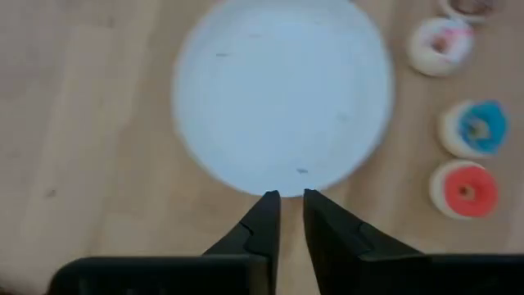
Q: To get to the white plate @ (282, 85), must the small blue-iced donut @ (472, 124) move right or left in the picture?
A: left
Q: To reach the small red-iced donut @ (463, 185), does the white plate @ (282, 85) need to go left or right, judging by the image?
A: right
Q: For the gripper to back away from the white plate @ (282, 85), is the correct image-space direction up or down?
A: down
